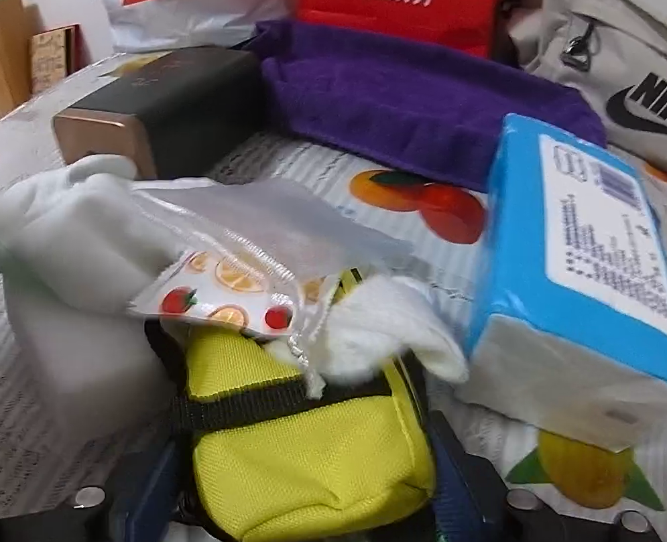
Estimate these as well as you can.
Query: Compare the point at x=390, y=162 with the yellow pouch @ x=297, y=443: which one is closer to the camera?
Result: The yellow pouch @ x=297, y=443
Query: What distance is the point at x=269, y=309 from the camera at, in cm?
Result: Approximately 11.7 cm
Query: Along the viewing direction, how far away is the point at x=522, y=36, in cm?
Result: Approximately 36.4 cm
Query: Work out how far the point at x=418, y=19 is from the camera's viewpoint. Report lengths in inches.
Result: Approximately 14.9 in
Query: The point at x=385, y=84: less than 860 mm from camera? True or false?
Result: True
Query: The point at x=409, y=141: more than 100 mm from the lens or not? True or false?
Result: True
